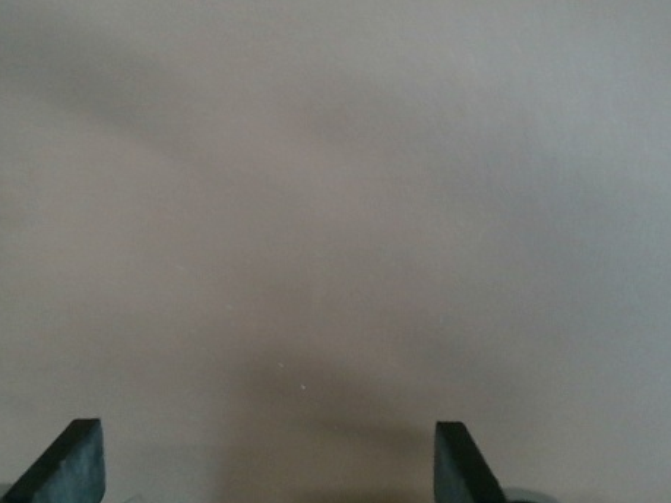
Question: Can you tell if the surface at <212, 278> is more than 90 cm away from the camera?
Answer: no

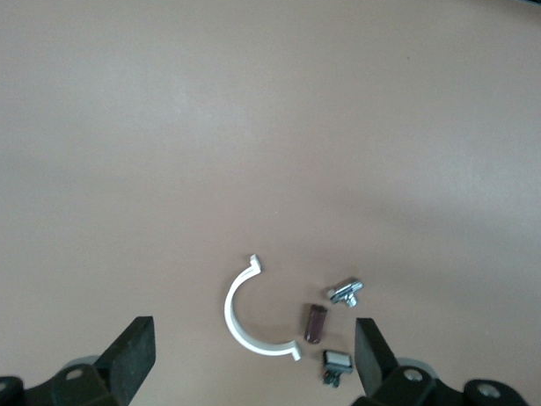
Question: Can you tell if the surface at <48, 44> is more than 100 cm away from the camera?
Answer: no

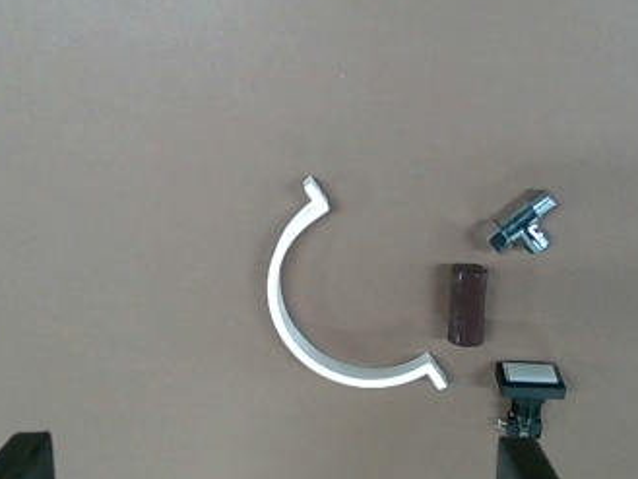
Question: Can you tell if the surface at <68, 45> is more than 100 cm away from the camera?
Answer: no

